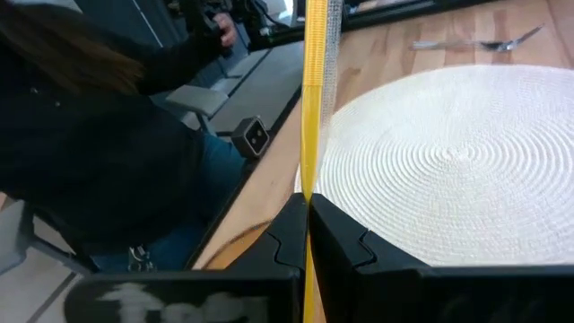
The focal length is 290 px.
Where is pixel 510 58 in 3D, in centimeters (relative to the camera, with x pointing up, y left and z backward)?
(14.0, -31.1, -39.9)

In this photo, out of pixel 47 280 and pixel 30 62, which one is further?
pixel 47 280

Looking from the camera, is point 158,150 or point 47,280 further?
point 47,280

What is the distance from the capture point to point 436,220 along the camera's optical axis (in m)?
0.266

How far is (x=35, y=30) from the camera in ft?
1.622

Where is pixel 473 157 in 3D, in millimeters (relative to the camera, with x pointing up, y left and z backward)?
(3, -195, -302)

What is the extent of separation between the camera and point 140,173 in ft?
1.910

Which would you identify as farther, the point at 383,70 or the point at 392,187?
the point at 383,70

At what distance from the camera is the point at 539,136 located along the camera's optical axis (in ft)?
0.956

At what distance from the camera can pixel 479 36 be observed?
1.541 ft

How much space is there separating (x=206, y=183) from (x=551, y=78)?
0.636 metres

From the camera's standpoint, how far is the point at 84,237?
22.22 inches

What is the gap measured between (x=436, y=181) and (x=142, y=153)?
532 millimetres

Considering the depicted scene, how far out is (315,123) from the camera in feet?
0.347

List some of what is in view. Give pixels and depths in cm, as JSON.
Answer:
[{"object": "yellow straw", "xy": [314, 108], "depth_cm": 10.5}]

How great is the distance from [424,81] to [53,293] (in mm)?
1938

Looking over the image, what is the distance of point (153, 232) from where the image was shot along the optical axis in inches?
23.95

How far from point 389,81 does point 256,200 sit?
28.4 centimetres
